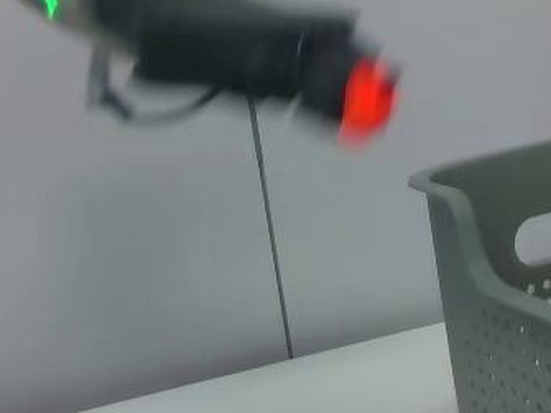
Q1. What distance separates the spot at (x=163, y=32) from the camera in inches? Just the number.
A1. 19.3

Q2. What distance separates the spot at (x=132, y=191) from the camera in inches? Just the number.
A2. 32.0

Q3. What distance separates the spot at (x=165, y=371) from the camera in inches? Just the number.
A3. 33.3

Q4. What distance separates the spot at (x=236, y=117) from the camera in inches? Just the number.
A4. 32.4

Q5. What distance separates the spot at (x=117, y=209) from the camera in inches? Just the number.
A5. 32.0

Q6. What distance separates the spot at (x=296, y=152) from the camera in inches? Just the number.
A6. 33.1

